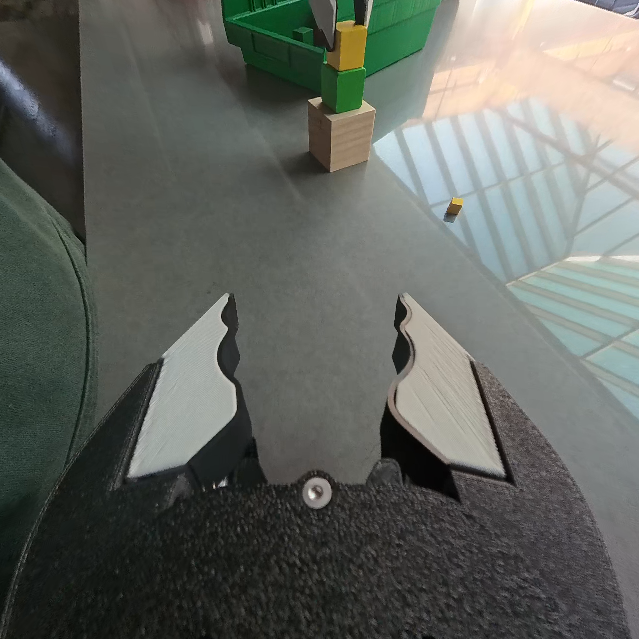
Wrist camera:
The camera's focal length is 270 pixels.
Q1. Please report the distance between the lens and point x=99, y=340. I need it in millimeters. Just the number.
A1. 196

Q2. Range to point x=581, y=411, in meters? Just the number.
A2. 0.171

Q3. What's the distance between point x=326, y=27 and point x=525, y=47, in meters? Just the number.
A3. 0.525

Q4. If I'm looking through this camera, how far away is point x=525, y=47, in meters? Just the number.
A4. 0.488

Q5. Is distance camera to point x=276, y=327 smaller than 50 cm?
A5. yes

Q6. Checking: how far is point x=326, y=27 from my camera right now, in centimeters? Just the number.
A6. 21.7

